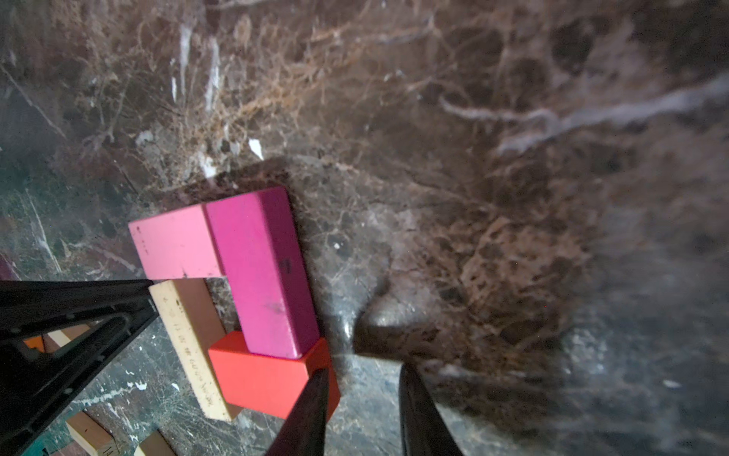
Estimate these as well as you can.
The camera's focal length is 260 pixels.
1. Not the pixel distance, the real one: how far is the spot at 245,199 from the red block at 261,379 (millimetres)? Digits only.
72
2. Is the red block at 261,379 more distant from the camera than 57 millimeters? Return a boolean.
true
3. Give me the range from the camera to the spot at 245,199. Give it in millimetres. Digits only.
88
